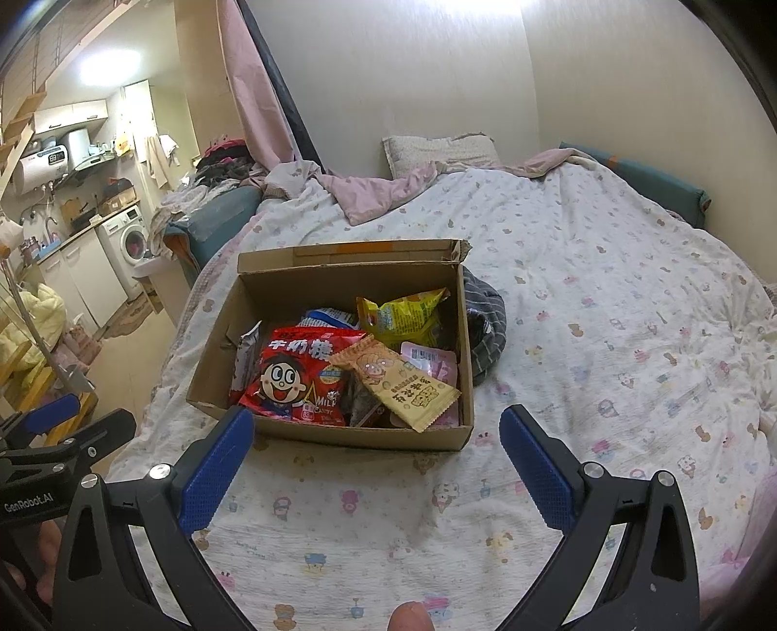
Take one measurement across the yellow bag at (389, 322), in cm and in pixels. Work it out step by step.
Actual span ≈ 8.9 cm
Edges: (360, 326), (438, 317)
Span in the image = √((438 − 360)² + (326 − 317)²) = 79 px
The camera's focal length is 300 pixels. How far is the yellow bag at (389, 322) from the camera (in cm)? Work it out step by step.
Distance = focal length × actual span ÷ span in the image = 300 × 8.9 ÷ 79 = 33.8 cm
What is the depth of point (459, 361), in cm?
30.2
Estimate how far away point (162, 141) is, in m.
2.017
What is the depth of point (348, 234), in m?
0.765
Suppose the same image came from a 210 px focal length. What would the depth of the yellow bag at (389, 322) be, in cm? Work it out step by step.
Distance = focal length × actual span ÷ span in the image = 210 × 8.9 ÷ 79 = 23.7 cm
